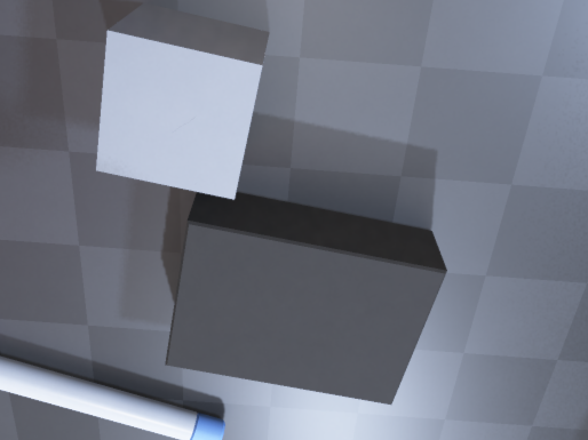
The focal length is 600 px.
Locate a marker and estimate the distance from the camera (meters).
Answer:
(82,396), 0.242 meters

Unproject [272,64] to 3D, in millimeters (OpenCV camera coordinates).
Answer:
(-7, -48, 185)

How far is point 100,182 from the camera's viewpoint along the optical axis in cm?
20.6

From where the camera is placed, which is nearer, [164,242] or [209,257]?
[209,257]

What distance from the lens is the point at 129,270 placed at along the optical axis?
224 millimetres

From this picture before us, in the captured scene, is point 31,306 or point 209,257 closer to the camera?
point 209,257

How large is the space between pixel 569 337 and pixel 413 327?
77 mm

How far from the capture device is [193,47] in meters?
0.147

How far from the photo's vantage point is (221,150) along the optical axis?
15.8 cm

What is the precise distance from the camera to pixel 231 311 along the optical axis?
19.9 cm

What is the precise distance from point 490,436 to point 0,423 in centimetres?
21.7

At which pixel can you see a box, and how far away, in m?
[301,296], 0.196 m

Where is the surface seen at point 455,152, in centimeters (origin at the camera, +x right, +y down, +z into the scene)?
(5.4, -2.2, 19.9)

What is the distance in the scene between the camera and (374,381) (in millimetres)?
214

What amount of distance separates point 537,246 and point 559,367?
0.061 metres

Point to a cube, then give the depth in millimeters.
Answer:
(179,98), 151 millimeters

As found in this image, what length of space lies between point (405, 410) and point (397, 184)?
10.8cm

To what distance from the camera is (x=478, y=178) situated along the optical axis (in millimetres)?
204

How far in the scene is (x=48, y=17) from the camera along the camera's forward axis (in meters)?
0.178
